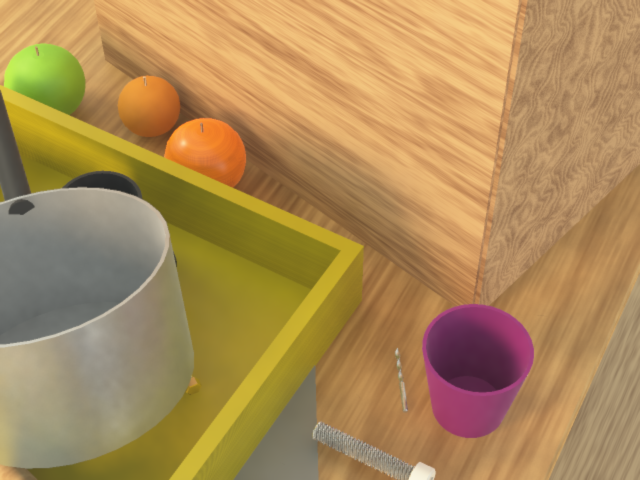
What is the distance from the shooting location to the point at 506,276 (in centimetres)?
102.7

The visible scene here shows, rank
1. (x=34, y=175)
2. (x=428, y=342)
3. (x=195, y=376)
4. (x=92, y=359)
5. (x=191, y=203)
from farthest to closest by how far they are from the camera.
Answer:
1. (x=34, y=175)
2. (x=191, y=203)
3. (x=195, y=376)
4. (x=428, y=342)
5. (x=92, y=359)

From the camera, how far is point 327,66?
960mm

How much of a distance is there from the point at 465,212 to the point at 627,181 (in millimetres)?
261

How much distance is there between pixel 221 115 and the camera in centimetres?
113.5

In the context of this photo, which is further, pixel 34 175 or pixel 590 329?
pixel 34 175

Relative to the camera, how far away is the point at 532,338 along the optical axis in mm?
1011

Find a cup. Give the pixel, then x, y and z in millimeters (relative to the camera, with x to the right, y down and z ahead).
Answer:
[475,365], at (128, 103, 972)

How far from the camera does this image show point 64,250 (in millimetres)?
976

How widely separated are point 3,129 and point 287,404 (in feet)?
1.110

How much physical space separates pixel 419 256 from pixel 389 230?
0.117ft

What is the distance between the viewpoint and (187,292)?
1.042 metres

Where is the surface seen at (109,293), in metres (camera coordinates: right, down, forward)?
(-0.178, 0.045, 0.998)

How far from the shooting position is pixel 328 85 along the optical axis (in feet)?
3.199

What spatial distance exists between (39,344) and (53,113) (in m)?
0.357

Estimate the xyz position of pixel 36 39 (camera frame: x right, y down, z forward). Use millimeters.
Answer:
(-304, -215, 1267)

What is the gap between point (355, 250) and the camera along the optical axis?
978 mm

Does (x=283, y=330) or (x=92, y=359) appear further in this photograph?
(x=283, y=330)
